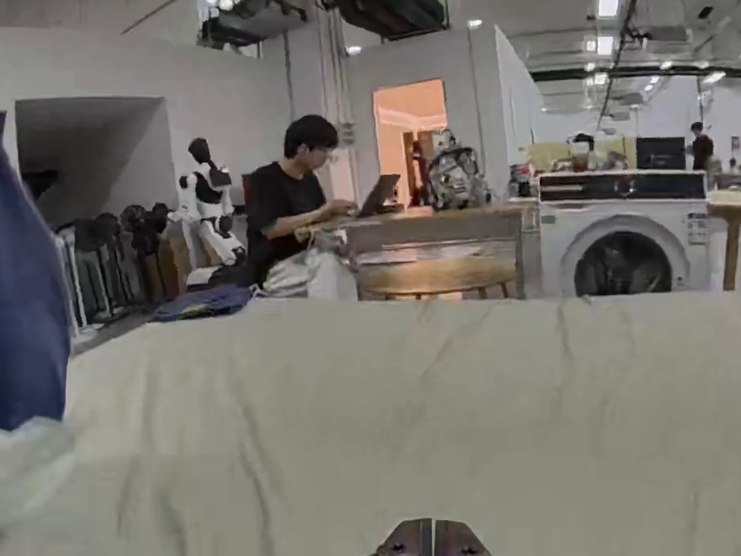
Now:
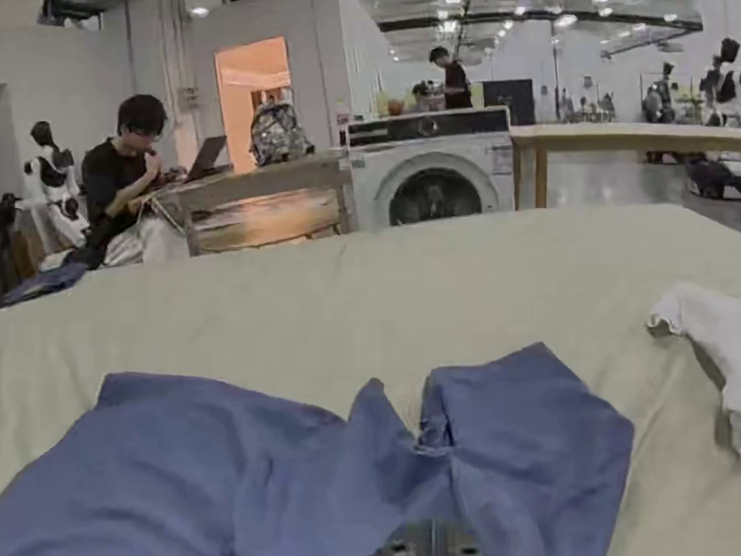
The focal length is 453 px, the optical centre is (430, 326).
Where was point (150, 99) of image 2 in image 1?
[322, 125]
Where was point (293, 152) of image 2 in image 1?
[473, 199]
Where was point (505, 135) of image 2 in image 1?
[703, 202]
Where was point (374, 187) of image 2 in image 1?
[563, 245]
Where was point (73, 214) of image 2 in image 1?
[226, 232]
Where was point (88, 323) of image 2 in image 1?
[264, 364]
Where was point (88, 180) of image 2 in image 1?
[249, 202]
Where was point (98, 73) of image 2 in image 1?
[257, 99]
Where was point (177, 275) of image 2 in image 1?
[364, 321]
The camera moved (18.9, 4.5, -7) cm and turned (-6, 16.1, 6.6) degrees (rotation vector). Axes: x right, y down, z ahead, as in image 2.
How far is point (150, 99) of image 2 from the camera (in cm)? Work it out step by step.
Match in image 1: (322, 125)
Lens distortion: too large to triangulate
Depth ≈ 158.3 cm
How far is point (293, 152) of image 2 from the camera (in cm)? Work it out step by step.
Match in image 1: (473, 199)
Lens distortion: too large to triangulate
Depth ≈ 175.3 cm
